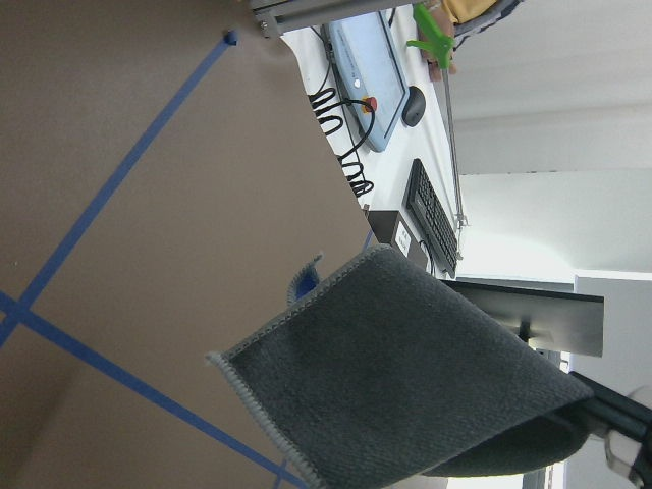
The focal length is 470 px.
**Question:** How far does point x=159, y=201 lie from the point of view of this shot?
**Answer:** 42.6 centimeters

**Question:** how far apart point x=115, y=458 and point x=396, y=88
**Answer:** 90.9 centimeters

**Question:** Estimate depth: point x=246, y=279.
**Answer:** 53.3 centimeters

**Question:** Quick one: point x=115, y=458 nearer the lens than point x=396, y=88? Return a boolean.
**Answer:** true

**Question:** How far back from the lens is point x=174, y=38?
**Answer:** 43.1 centimeters

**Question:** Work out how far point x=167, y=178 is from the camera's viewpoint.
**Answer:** 43.3 centimeters

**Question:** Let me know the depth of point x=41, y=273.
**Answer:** 33.9 centimeters

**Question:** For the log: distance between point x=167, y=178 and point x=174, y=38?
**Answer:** 12.8 centimeters

